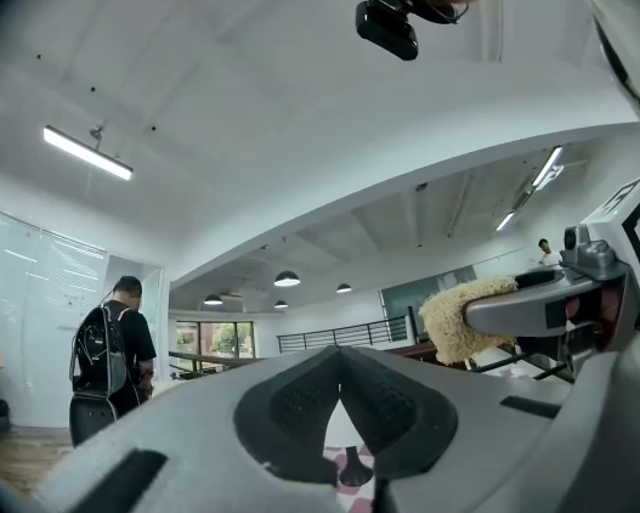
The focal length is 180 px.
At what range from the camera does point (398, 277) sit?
19.432 ft

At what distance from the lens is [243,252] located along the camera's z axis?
2058mm

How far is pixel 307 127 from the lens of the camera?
1906 millimetres

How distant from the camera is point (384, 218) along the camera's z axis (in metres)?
4.44

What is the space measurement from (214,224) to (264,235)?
1071mm

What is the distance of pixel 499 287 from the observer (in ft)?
0.34

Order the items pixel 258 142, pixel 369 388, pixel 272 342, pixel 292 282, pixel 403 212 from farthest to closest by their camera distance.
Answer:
pixel 272 342, pixel 403 212, pixel 292 282, pixel 258 142, pixel 369 388

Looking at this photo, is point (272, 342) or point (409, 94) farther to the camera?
point (272, 342)

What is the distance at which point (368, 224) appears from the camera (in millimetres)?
4608

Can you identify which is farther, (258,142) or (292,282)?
(292,282)

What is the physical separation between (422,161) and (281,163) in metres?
1.47

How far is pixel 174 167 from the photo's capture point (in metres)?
2.32

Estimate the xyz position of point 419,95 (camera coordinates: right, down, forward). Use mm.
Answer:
(932, -1583, 1286)

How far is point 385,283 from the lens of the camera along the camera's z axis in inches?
238.05

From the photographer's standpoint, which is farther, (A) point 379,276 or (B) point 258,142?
(A) point 379,276

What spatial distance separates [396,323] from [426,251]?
275.8 centimetres

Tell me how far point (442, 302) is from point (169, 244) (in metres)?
3.68

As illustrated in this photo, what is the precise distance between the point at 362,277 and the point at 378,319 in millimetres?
1547

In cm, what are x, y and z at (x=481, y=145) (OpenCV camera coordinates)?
(115.8, -82.4, 92.2)

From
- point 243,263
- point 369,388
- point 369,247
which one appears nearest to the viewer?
point 369,388

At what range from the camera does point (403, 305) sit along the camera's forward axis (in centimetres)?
582.6

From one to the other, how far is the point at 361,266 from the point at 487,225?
15.672 ft

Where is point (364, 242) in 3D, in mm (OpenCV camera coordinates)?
(1336, -420, 5350)
